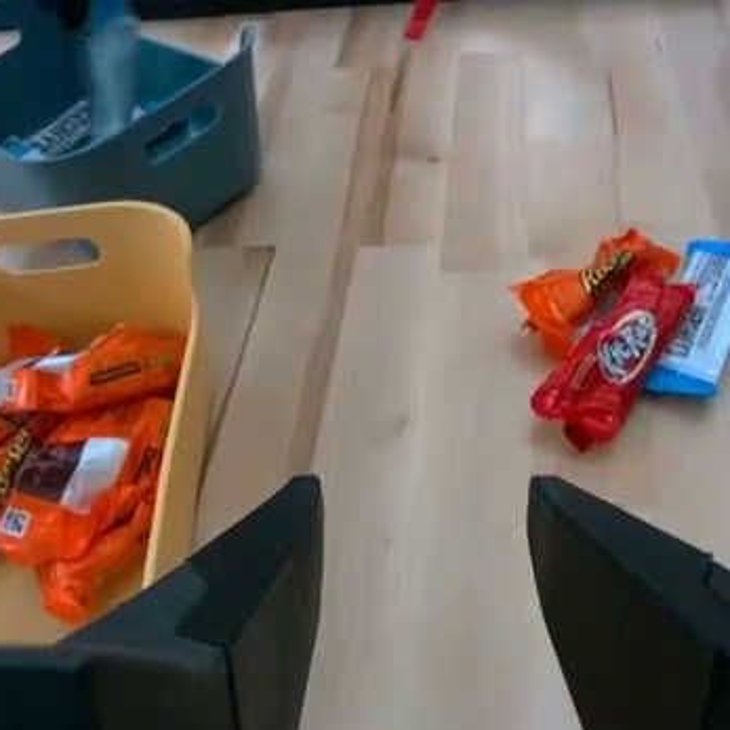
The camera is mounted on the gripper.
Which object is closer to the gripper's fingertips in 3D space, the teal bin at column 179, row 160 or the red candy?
the red candy
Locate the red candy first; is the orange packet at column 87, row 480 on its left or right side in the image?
left
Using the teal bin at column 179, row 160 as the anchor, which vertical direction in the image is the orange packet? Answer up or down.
down
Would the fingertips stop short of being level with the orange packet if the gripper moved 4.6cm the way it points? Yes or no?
yes
